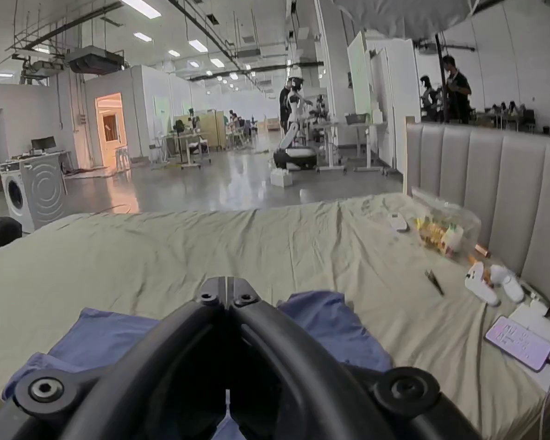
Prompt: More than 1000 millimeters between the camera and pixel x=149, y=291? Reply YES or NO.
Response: NO

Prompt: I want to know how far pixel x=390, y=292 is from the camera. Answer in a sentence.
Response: The camera sees pixel x=390, y=292 at a depth of 61.0 centimeters.

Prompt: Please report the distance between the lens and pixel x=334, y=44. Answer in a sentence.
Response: Seen from the camera, pixel x=334, y=44 lies at a depth of 502.8 centimeters.

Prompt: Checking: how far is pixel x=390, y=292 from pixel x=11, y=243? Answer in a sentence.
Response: The vector from pixel x=390, y=292 to pixel x=11, y=243 has a length of 160.6 centimeters.

